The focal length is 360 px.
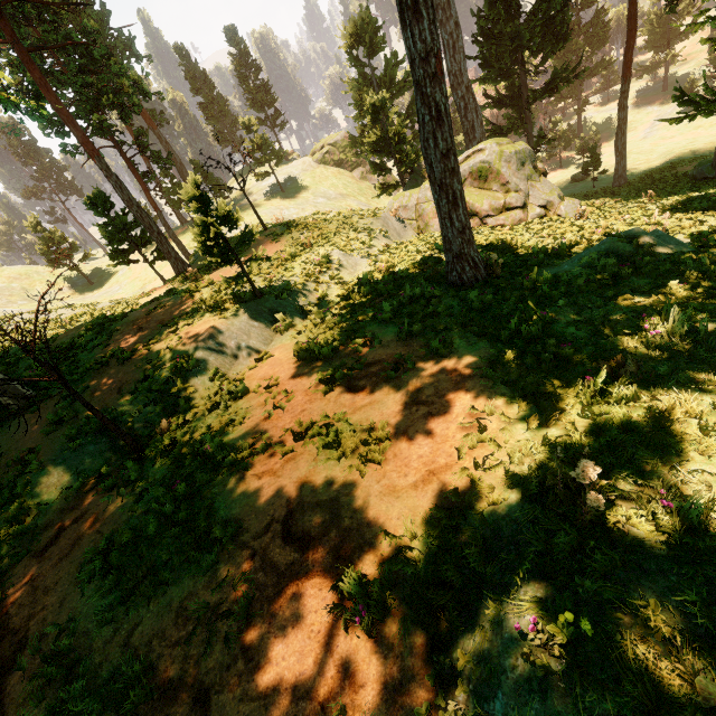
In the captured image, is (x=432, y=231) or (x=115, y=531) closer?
(x=115, y=531)

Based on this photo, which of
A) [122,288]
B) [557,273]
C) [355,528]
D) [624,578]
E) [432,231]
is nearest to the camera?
[624,578]

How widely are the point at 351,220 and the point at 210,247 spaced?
9.98 meters

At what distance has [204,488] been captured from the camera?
19.9 feet

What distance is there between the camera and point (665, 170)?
26750mm

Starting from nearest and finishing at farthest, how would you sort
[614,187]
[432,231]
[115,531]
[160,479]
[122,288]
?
[115,531]
[160,479]
[432,231]
[614,187]
[122,288]

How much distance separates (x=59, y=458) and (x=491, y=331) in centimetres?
932

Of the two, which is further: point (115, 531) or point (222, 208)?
point (222, 208)

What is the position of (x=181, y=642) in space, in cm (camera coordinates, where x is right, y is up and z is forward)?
(-198, -321, 403)

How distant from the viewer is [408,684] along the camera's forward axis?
2.99 meters

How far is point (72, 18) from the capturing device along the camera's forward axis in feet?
108

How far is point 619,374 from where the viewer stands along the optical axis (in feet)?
16.0

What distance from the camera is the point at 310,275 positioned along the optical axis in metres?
12.8

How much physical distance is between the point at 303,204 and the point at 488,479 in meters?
44.2

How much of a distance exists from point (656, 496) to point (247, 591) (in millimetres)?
4370

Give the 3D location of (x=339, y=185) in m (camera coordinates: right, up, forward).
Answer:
(-2.46, 23.07, 47.78)

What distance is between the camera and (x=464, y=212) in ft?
28.7

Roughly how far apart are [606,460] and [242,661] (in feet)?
14.1

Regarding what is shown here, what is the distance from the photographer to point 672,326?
17.8ft

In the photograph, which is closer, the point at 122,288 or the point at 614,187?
the point at 614,187

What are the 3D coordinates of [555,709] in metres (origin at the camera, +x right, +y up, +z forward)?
(1.22, -2.17, 2.20)

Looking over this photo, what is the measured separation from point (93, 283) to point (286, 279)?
1731 inches

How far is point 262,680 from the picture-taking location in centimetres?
346
